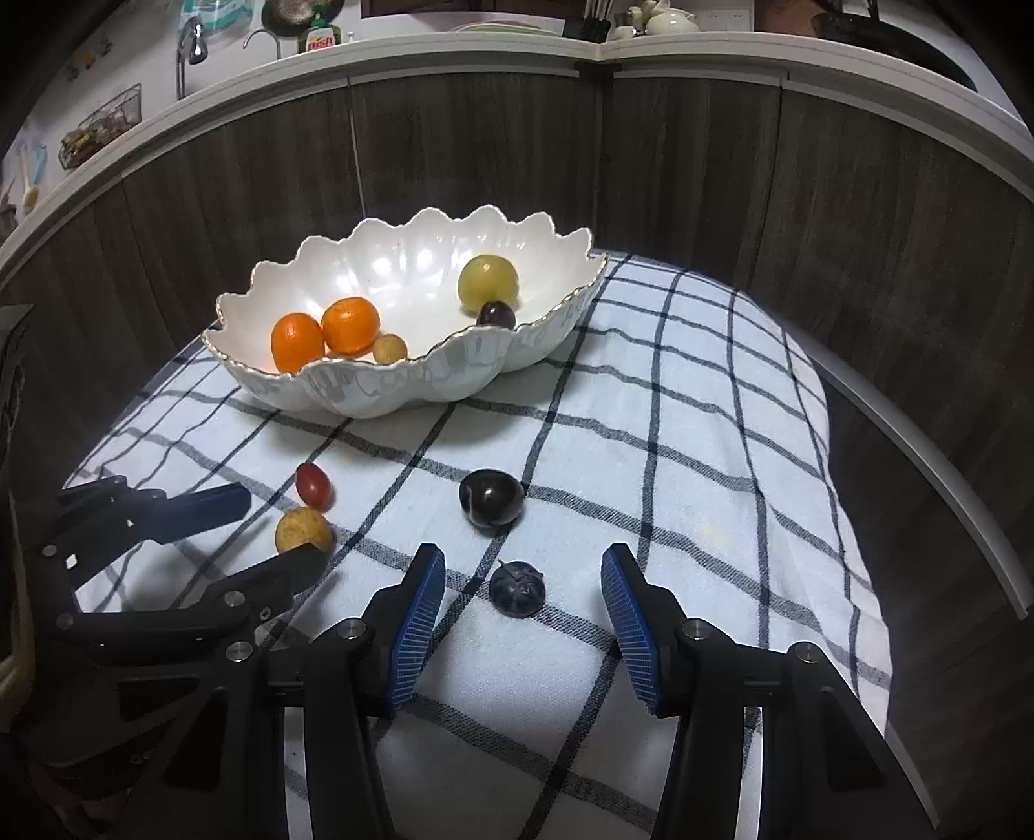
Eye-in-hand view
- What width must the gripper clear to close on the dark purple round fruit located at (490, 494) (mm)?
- 26mm
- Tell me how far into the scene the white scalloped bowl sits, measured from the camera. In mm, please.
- 342mm
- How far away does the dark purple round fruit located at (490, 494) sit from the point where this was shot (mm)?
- 157mm
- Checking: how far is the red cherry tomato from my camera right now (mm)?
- 171mm
